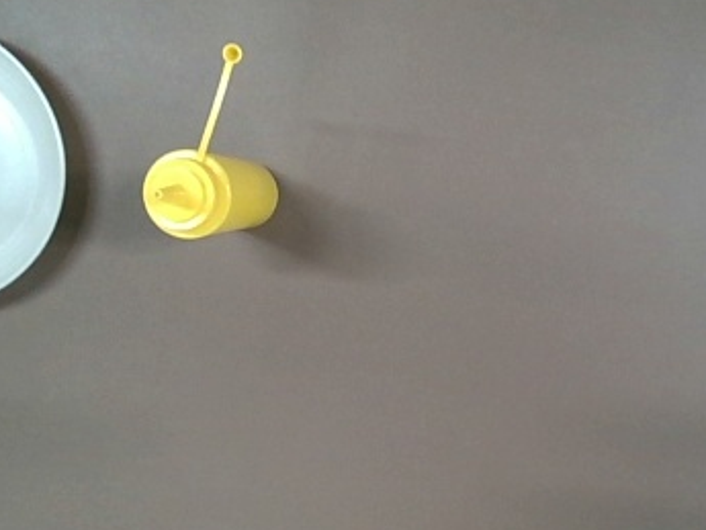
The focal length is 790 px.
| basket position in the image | No basket visible |
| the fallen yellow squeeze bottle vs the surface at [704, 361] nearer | The fallen yellow squeeze bottle |
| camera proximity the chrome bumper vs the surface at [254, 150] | Not in the image |
